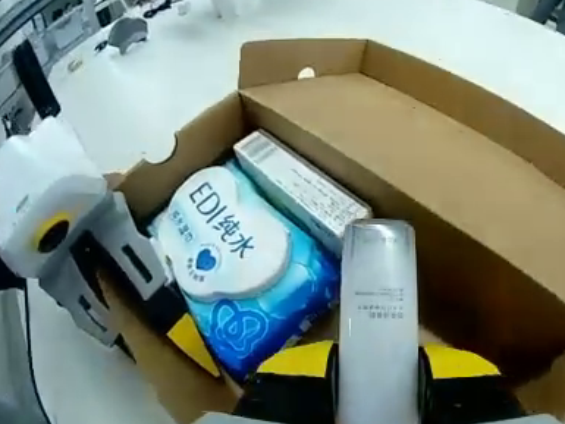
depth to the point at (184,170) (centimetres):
23.5
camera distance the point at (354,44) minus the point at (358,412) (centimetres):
19.5
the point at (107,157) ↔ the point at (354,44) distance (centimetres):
36.1
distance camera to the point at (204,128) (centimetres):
22.9
